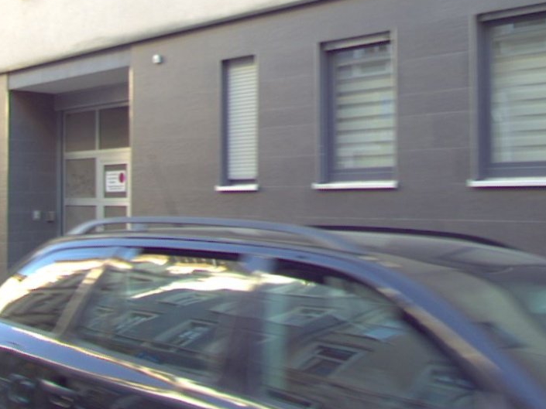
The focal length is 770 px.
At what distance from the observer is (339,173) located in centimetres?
737

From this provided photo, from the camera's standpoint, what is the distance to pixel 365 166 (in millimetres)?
7204

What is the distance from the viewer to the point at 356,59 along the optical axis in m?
7.53

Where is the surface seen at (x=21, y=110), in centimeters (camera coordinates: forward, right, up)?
(1183, -380, 139)

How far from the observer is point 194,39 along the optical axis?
8685mm

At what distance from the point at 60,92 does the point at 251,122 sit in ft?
16.1

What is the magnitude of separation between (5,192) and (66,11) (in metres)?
2.88

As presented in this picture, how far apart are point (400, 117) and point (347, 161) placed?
788 millimetres

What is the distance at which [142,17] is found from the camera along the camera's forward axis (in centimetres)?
940

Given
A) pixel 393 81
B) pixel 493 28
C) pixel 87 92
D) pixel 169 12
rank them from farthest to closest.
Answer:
pixel 87 92 → pixel 169 12 → pixel 393 81 → pixel 493 28

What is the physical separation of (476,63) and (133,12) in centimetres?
486

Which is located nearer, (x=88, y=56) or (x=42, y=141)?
(x=88, y=56)

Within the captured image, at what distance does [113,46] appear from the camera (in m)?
9.74

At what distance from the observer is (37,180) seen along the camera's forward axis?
12044 mm

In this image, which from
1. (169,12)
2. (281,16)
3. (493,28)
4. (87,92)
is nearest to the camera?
(493,28)

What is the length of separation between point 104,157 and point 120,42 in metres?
2.34

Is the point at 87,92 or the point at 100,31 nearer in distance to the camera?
the point at 100,31

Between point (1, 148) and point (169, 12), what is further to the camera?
point (1, 148)

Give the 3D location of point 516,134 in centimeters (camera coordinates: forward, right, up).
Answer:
(633, 203, 57)

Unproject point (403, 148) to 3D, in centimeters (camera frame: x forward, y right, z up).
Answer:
(674, 115, 49)

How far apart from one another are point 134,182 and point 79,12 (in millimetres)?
2354

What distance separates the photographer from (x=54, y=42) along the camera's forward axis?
35.4 feet

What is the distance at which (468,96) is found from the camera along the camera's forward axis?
6.27 metres
